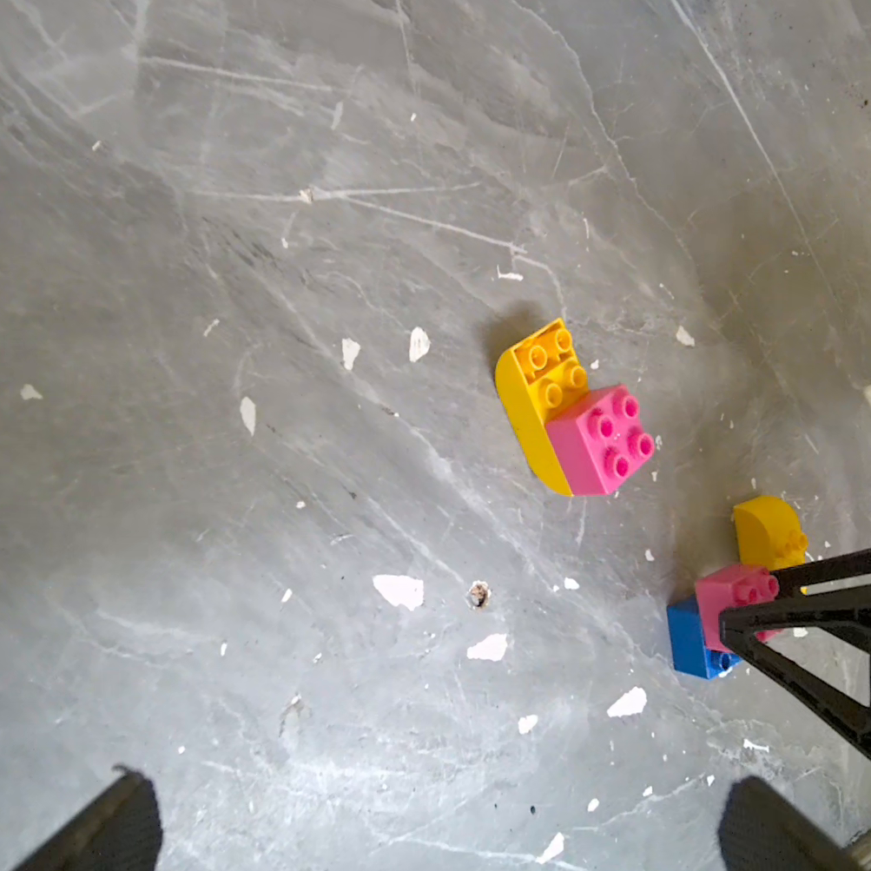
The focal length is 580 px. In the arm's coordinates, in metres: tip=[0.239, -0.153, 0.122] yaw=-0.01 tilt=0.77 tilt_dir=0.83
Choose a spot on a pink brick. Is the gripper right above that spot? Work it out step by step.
Pink brick: at (603, 445)
Going straight down, the gripper lands at: (244, 667)
Error right in the picture ≈ 0.124 m
Error up in the picture ≈ 0.070 m
Picture right, in the arm's axes = (cos(yaw), sin(yaw)) = (cos(-0.01), sin(-0.01)) = (1.000, -0.010)
Picture up, in the arm's axes = (-sin(yaw), cos(yaw)) = (0.010, 1.000)
Move = error right × picture right + error up × picture up = 0.124 × (1.000, -0.010) + 0.070 × (0.010, 1.000) = (0.125, 0.069) m
Goal = tip + move = (0.239, -0.153) + (0.125, 0.069) = (0.364, -0.084) m
Length of the move = √(0.125² + 0.069²) = 0.143 m
Lined up (within 0.02 m)? 0.143 ≥ 0.02, so no
